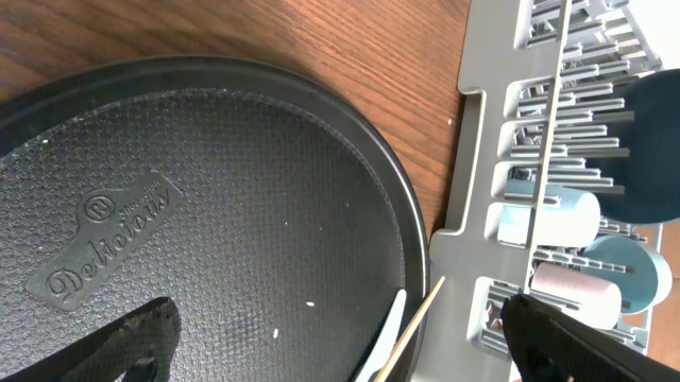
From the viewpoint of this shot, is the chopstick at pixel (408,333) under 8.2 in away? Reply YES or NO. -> NO
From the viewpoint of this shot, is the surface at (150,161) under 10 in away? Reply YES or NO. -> YES
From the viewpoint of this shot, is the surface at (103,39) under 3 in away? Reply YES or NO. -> NO
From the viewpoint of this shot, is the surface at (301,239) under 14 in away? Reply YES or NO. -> YES
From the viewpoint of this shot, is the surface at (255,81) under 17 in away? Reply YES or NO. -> YES
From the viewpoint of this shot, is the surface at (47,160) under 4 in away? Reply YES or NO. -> NO
